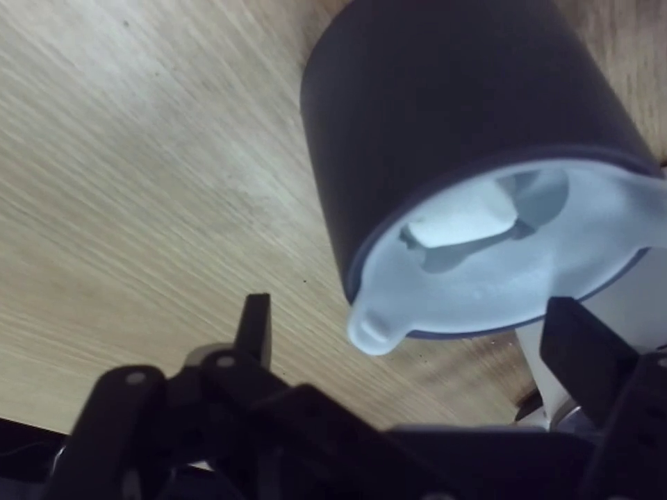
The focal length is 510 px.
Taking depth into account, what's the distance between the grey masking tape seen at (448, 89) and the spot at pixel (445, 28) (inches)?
0.9 inches
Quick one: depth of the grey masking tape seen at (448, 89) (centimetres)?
13.4 centimetres
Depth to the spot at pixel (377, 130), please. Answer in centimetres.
13.9 centimetres
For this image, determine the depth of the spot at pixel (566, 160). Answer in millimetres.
122 millimetres
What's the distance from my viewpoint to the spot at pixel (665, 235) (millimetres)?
138 millimetres
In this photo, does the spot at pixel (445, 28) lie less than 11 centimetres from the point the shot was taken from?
Nope
